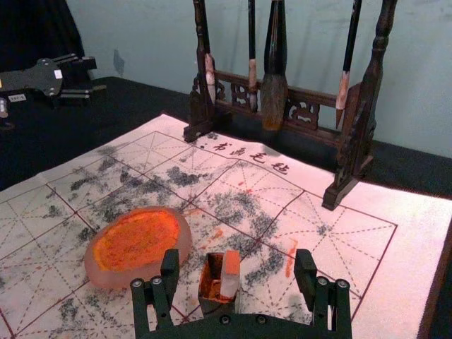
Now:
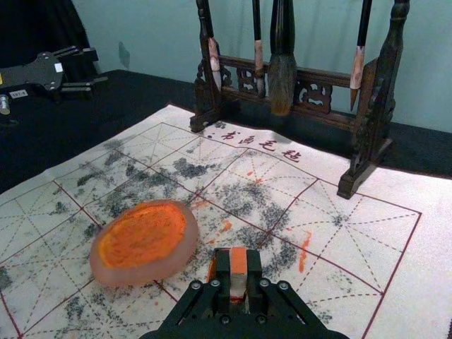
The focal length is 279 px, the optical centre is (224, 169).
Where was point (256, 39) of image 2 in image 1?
[250, 57]
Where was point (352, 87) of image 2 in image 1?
[337, 107]
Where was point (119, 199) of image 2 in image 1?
[113, 204]
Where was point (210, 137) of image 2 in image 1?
[202, 147]
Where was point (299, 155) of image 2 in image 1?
[287, 167]
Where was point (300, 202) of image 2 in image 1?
[288, 212]
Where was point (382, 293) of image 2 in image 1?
[360, 297]
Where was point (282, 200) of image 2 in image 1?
[270, 209]
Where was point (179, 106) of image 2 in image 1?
[172, 116]
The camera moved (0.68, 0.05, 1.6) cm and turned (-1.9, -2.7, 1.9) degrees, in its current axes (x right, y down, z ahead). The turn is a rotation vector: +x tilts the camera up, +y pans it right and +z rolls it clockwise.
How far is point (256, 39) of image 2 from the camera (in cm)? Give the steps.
In image 1: (250, 57)
Lens distortion: small
Corrected for the turn = (250, 57) rotated by (1.9, 2.7, -1.9) degrees = (260, 44)
Parallax in y = 44 − 39 = 5 px, too small to triangulate
Depth by eye ≈ 31.0 cm
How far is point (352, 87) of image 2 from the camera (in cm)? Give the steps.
In image 1: (337, 107)
Lens distortion: small
Corrected for the turn = (337, 107) rotated by (1.9, 2.7, -1.9) degrees = (351, 92)
Parallax in y = 92 − 87 = 5 px, too small to triangulate
Depth by eye ≈ 25.6 cm
